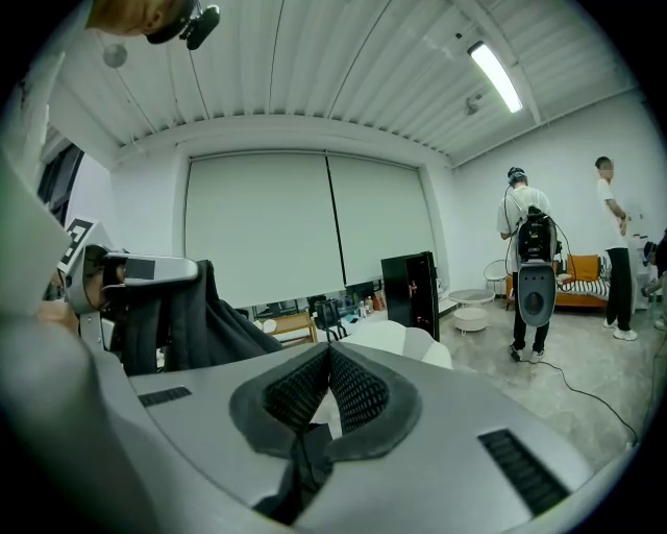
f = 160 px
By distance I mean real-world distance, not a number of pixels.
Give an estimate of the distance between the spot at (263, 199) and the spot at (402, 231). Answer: Around 1.93 m.
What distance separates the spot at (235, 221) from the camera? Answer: The depth is 1.51 m.
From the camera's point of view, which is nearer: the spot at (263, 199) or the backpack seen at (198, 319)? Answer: The backpack seen at (198, 319) is nearer the lens.
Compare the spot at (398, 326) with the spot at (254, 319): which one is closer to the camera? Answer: It looks like the spot at (398, 326) is nearer.
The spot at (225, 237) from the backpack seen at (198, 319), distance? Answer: Just about 1.68 m.
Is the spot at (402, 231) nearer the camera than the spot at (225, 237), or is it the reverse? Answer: The spot at (225, 237), I think.
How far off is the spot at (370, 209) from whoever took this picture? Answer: The depth is 2.04 m.
